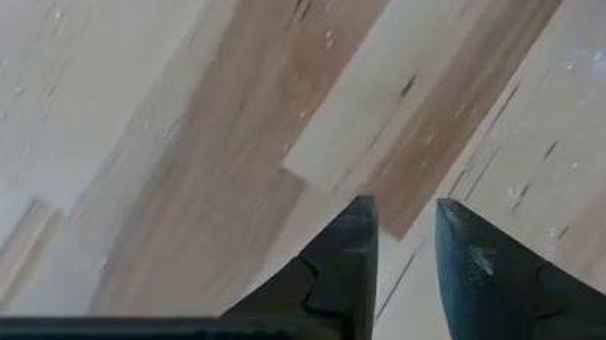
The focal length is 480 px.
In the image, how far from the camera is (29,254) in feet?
0.516

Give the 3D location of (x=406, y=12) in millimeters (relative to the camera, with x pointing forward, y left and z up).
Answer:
(140, -31, 47)

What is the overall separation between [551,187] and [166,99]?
0.398 ft

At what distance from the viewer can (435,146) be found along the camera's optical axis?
0.145 meters

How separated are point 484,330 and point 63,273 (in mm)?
127

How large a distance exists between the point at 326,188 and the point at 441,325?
5.7 cm

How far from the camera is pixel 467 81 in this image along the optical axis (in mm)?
142

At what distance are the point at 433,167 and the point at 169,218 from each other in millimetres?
82

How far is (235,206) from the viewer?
0.151 meters

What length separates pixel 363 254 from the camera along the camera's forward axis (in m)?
0.081

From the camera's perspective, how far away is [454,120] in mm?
143

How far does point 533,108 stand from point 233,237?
0.101 meters

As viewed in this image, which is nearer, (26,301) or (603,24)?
(603,24)

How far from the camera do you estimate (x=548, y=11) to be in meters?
0.137

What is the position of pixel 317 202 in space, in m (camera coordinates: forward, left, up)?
(0.150, -0.005, -0.010)

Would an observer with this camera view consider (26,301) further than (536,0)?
Yes

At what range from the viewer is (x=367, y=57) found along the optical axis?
14.3 centimetres

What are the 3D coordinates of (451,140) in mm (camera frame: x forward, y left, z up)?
(144, -46, 9)

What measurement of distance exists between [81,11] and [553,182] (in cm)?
15.1

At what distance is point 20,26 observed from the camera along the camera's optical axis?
14.8cm
